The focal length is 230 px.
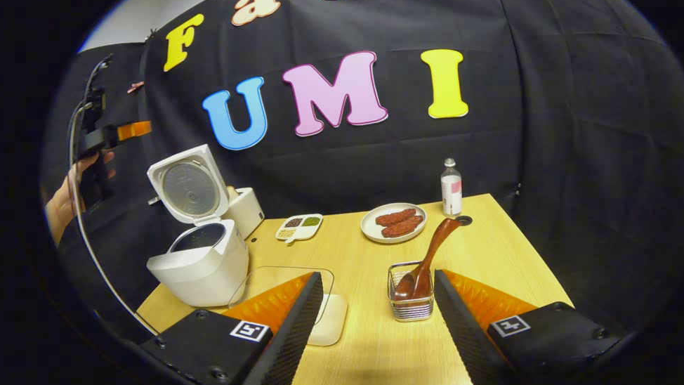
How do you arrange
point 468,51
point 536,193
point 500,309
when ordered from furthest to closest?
point 536,193 → point 468,51 → point 500,309

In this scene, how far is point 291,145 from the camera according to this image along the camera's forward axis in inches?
34.18

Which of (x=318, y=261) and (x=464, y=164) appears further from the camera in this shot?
(x=464, y=164)

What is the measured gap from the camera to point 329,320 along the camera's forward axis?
1.175ft

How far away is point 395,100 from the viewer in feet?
2.40

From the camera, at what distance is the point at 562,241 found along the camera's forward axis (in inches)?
22.80

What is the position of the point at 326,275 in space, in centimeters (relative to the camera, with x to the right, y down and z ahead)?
(-4.4, 23.5, 53.3)

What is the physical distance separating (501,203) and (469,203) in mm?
363

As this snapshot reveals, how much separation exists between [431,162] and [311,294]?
806 millimetres

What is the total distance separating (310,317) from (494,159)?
0.95 meters

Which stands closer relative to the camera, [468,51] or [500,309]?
[500,309]

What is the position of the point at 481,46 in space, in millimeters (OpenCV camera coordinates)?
(521, -647, 569)

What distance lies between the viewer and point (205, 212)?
627 millimetres

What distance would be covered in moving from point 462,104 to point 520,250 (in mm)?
621

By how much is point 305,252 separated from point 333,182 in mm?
372

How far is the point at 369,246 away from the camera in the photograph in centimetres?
60.9

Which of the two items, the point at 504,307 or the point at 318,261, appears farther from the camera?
the point at 318,261

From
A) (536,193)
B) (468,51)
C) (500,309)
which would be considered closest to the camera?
(500,309)

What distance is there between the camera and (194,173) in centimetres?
55.4

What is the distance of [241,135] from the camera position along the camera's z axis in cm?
87.3

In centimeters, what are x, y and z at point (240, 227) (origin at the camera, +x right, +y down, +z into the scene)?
(-38.4, 15.2, 77.9)

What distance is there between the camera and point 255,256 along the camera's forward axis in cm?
67.9

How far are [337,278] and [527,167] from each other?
2.971 ft
